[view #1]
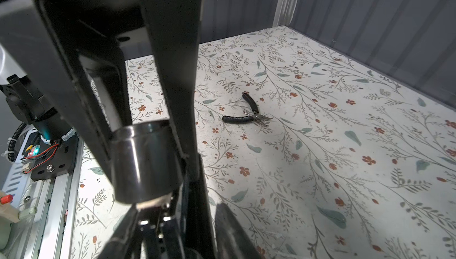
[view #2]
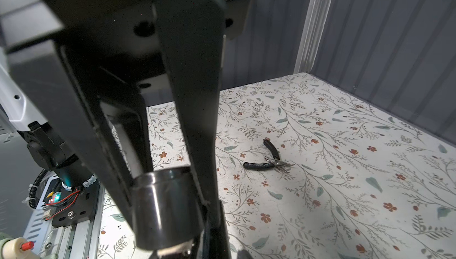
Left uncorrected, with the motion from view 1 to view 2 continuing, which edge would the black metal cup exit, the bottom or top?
bottom
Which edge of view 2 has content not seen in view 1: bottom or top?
top
